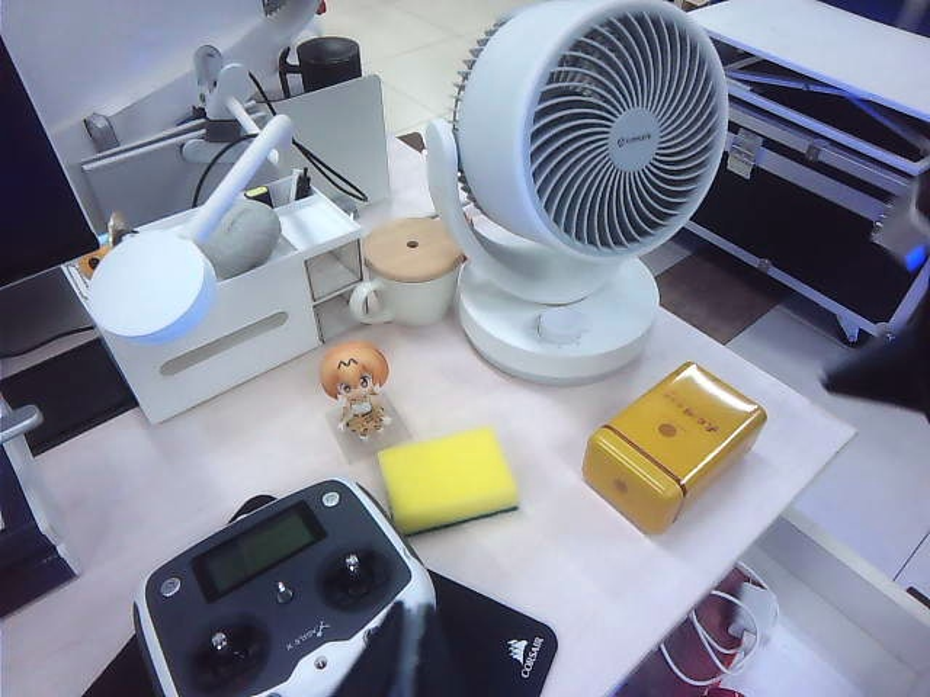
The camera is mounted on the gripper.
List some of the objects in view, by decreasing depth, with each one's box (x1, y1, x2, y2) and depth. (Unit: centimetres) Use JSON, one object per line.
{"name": "black mug", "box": [279, 36, 362, 99], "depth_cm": 86.4}
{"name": "mug with wooden lid", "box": [350, 218, 464, 325], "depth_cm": 65.2}
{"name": "white charger cable", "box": [660, 562, 779, 687], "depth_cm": 64.6}
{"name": "white desk organizer", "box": [100, 192, 362, 423], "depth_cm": 61.9}
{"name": "anime figurine", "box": [320, 341, 391, 441], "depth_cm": 53.3}
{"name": "yellow sponge", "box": [378, 427, 519, 534], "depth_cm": 52.9}
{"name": "yellow tin box", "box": [583, 363, 766, 533], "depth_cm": 51.7}
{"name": "white fan", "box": [426, 0, 727, 383], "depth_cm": 48.7}
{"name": "black mouse pad", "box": [84, 572, 557, 697], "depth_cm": 46.5}
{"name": "remote controller", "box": [134, 479, 434, 697], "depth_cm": 43.0}
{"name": "white desk lamp", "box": [89, 115, 294, 343], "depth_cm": 34.6}

